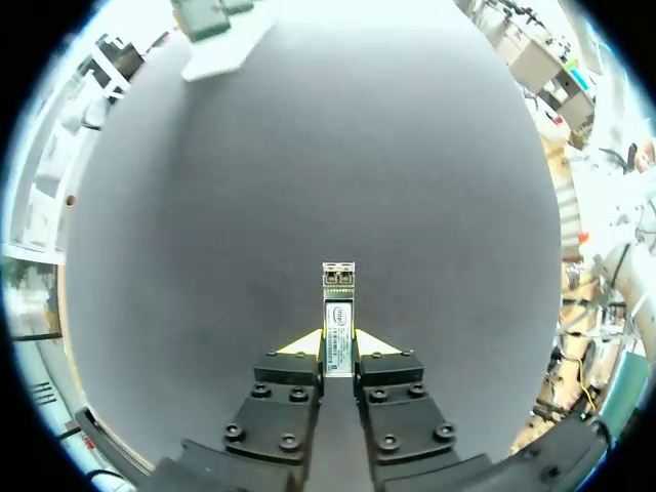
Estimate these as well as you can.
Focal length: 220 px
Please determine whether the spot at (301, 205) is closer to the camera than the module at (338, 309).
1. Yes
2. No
2.
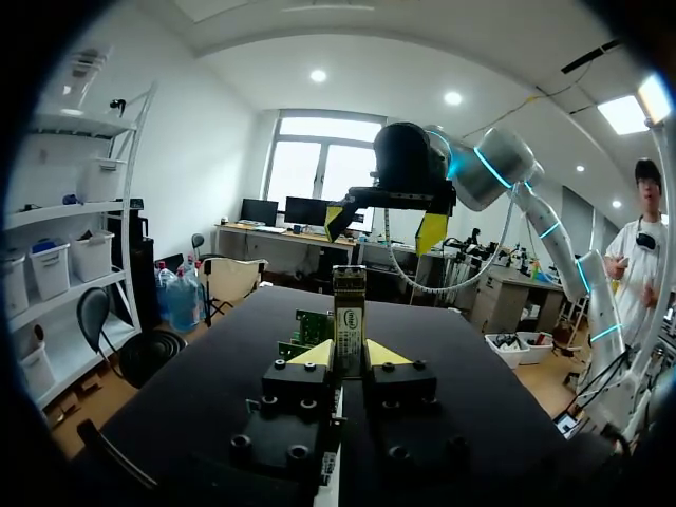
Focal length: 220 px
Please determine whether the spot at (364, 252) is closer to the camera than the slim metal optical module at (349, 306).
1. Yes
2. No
2.
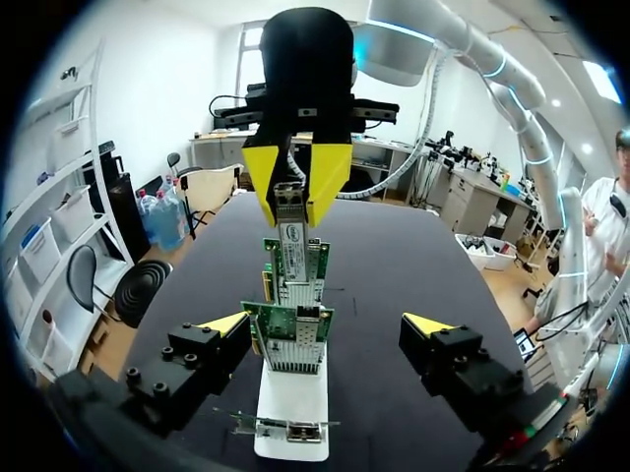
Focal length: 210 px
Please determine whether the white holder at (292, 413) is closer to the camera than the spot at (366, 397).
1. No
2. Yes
2.
